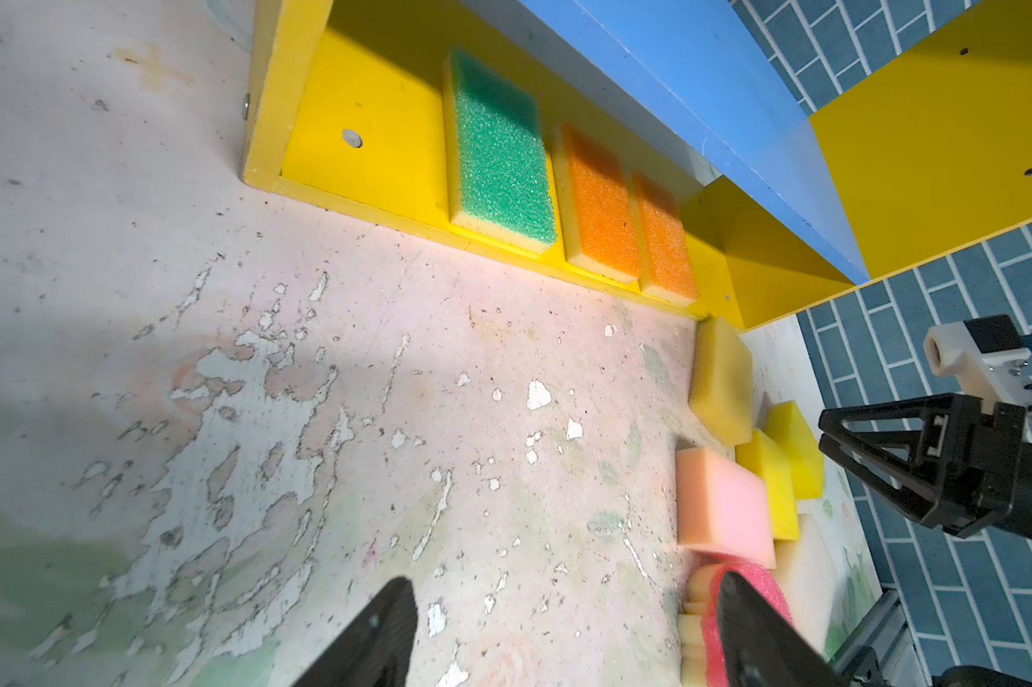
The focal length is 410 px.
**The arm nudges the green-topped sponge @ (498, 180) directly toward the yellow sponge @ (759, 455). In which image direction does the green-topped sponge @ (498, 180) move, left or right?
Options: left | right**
right

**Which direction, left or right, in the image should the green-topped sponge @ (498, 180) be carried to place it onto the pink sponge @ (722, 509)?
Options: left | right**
right

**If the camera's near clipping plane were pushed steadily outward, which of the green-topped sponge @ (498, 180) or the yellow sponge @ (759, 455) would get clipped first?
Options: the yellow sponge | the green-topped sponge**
the green-topped sponge

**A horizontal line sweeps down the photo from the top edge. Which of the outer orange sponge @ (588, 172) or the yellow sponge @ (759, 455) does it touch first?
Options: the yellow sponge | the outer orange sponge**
the outer orange sponge

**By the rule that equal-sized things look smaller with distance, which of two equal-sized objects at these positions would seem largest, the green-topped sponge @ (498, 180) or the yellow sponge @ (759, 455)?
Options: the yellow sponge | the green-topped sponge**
the green-topped sponge

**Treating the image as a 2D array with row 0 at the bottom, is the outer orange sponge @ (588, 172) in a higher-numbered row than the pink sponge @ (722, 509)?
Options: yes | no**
yes

